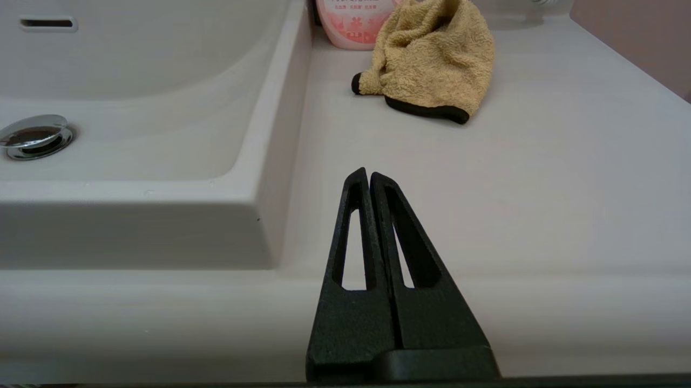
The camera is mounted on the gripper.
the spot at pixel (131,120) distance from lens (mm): 408
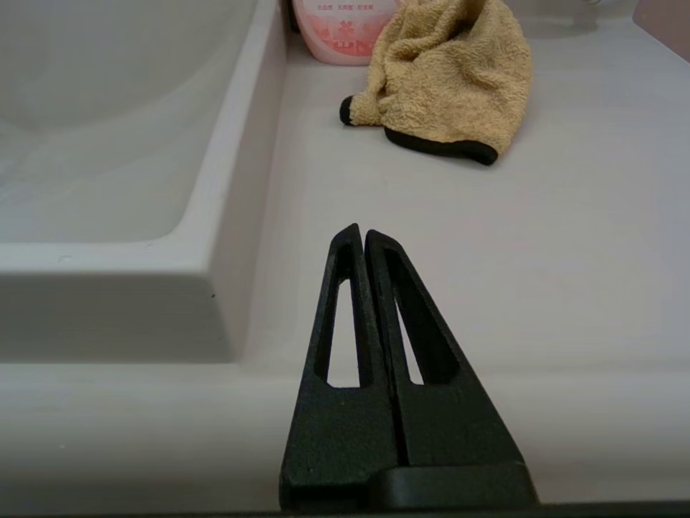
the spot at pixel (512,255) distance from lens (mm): 250
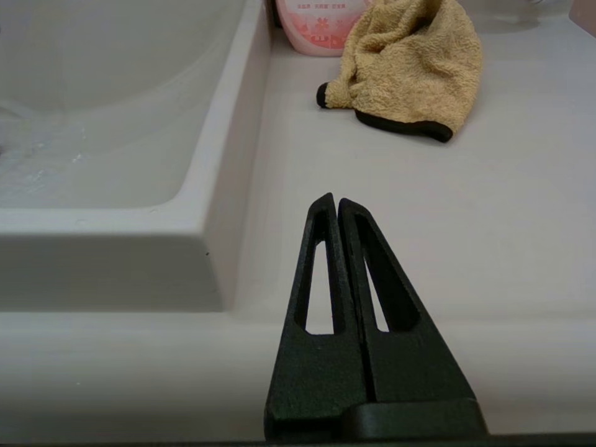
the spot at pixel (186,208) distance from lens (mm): 175
